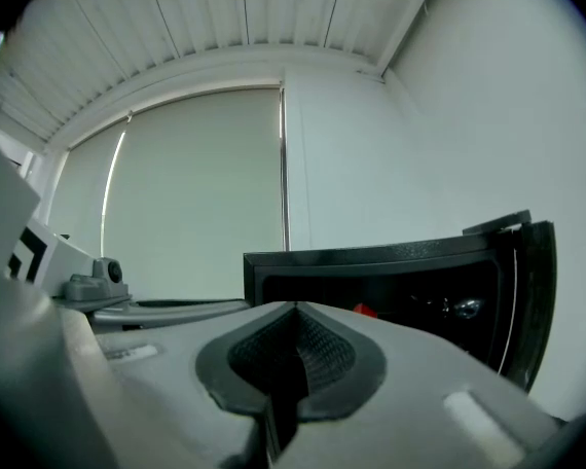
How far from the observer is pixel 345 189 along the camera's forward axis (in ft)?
2.686

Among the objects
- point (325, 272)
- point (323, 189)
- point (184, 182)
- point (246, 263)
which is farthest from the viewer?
point (184, 182)

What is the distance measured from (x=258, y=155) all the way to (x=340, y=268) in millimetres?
1076

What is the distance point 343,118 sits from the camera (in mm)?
902

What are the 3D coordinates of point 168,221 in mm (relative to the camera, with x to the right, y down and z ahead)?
(-876, -78, 921)

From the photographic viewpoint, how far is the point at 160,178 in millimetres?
947

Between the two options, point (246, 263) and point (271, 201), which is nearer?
point (246, 263)

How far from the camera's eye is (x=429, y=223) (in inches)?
32.99

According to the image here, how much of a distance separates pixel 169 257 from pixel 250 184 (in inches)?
29.57

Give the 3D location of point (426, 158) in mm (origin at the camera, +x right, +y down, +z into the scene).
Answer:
(1015, -561, 879)

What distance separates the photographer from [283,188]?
100.3 cm

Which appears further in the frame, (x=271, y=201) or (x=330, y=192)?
(x=271, y=201)

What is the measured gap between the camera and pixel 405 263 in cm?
15.5

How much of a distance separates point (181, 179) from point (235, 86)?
1.024 metres

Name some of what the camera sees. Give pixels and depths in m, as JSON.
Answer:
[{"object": "fridge", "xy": [409, 268], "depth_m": 0.153}]

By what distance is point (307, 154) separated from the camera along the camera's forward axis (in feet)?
2.725

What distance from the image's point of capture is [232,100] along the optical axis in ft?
3.493

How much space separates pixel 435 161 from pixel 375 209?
66.2 cm
